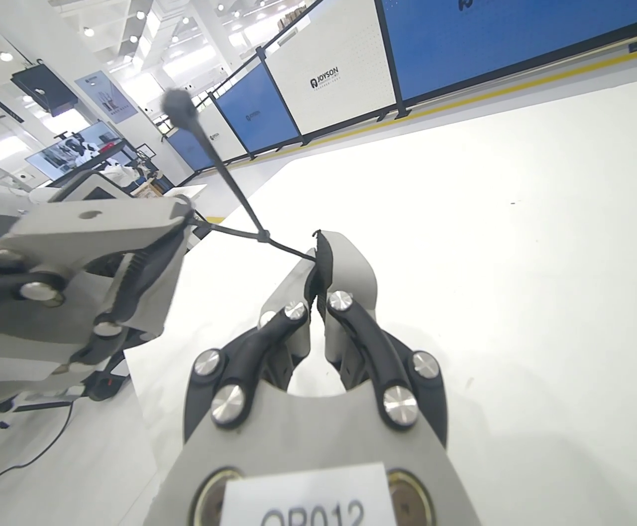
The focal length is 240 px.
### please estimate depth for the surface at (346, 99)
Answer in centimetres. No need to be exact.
228 cm.

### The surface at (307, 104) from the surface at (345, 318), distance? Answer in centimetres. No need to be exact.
About 295 cm, straight-line.

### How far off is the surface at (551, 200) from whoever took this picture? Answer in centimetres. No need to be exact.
Close to 21 cm.

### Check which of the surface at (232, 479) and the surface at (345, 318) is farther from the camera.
The surface at (345, 318) is farther.

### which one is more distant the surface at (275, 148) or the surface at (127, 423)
Farther: the surface at (275, 148)

